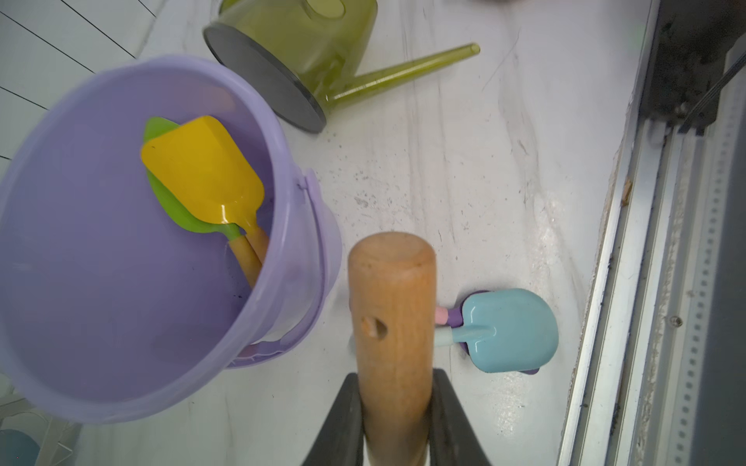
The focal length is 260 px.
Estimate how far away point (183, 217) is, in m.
0.220
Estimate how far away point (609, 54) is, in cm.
31.2
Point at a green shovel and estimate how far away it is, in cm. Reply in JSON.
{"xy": [169, 202], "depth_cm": 21.5}
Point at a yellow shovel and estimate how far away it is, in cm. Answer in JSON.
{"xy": [203, 169], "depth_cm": 19.9}
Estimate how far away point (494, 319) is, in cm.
25.9
